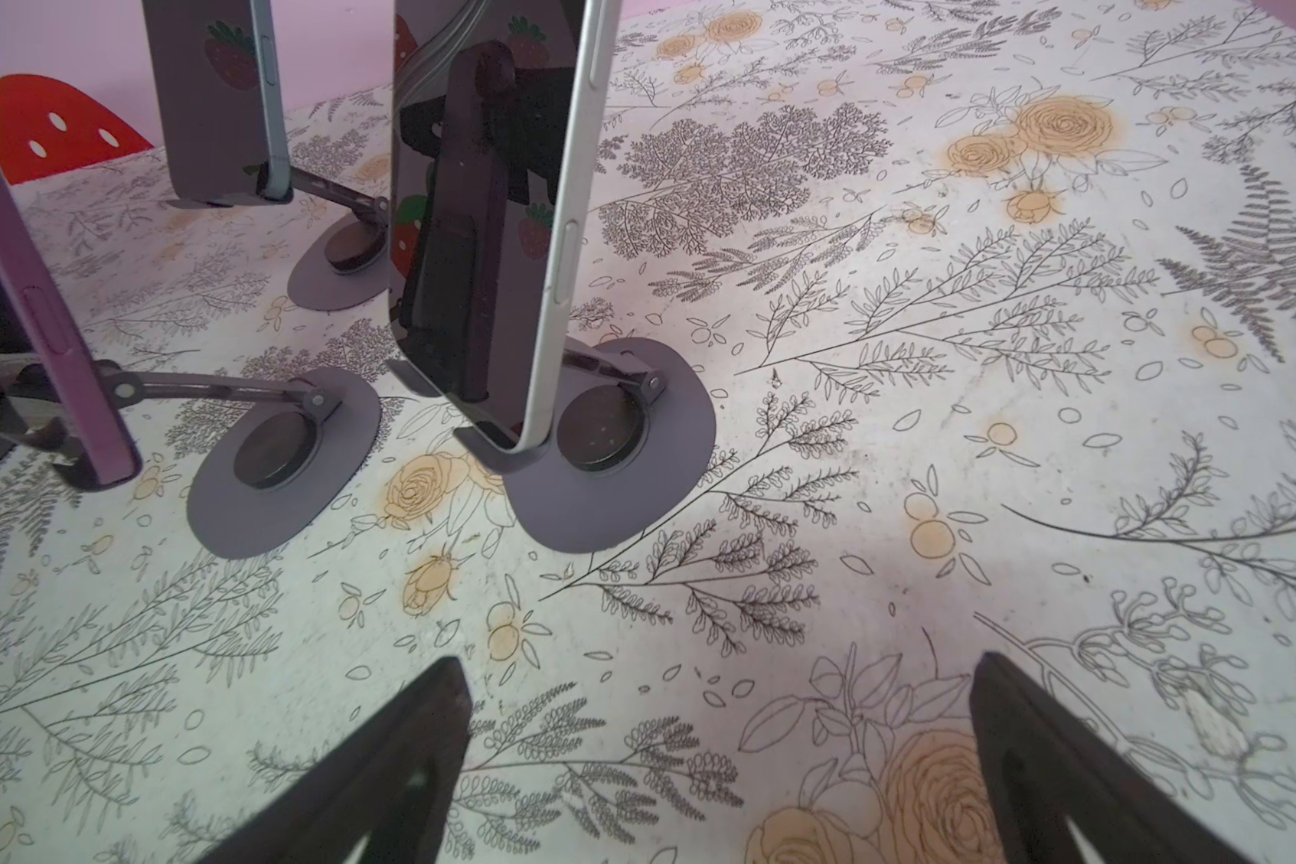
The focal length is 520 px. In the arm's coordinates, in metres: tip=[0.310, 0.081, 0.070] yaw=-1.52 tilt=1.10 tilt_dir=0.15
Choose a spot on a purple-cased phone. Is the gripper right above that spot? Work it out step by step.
Purple-cased phone: at (109, 460)
Where the gripper would land: (756, 719)
Error right in the picture: about -0.187 m
Error up in the picture: about 0.064 m
Picture right, in the arm's axes = (cos(yaw), sin(yaw)) = (cos(-1.52), sin(-1.52)) = (0.051, -0.999)
Picture up, in the arm's axes = (-sin(yaw), cos(yaw)) = (0.999, 0.051)
Move = error right * picture right + error up * picture up = -0.187 * (0.051, -0.999) + 0.064 * (0.999, 0.051) = (0.054, 0.190) m
Target = tip + move = (0.310, 0.081) + (0.054, 0.190) = (0.364, 0.271) m
Distance to move = sqrt(0.054^2 + 0.190^2) = 0.198 m
Lined up (within 0.02 m)? 0.198 >= 0.02, so no
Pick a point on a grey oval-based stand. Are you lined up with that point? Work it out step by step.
Grey oval-based stand: at (246, 521)
Where the gripper would land: (756, 719)
Error right in the picture: about -0.207 m
Error up in the picture: about 0.071 m
Picture right, in the arm's axes = (cos(yaw), sin(yaw)) = (cos(-1.52), sin(-1.52)) = (0.051, -0.999)
Picture up, in the arm's axes = (-sin(yaw), cos(yaw)) = (0.999, 0.051)
Move = error right * picture right + error up * picture up = -0.207 * (0.051, -0.999) + 0.071 * (0.999, 0.051) = (0.060, 0.210) m
Target = tip + move = (0.310, 0.081) + (0.060, 0.210) = (0.370, 0.291) m
Distance to move = sqrt(0.060^2 + 0.210^2) = 0.218 m
Lined up (within 0.02 m)? 0.218 >= 0.02, so no
